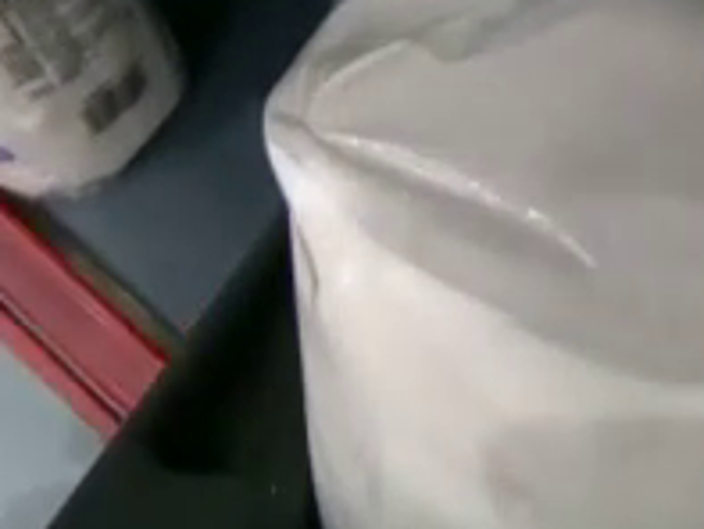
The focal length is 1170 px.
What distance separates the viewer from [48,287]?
418 mm

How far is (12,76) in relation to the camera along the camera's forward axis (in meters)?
0.366

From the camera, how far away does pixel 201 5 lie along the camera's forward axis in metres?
0.451

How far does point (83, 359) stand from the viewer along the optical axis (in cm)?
41.1

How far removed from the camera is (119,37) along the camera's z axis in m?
0.386

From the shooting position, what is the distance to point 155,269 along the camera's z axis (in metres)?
0.412
